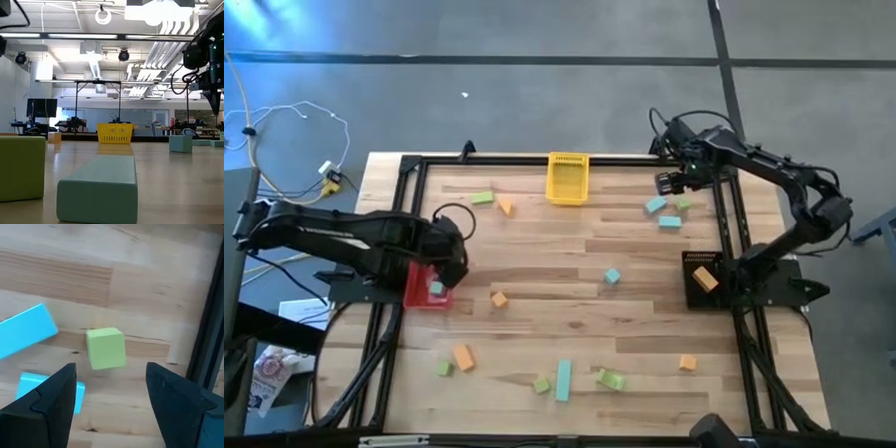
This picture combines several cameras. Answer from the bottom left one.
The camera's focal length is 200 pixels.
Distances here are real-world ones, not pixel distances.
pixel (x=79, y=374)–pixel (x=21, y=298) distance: 4 in.
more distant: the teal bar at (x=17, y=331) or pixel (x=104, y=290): Pixel (x=104, y=290).
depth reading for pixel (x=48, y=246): 7 in.
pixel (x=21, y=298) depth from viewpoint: 7 in.
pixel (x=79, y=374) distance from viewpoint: 8 in.
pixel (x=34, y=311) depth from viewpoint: 7 in.
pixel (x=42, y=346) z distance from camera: 8 in.
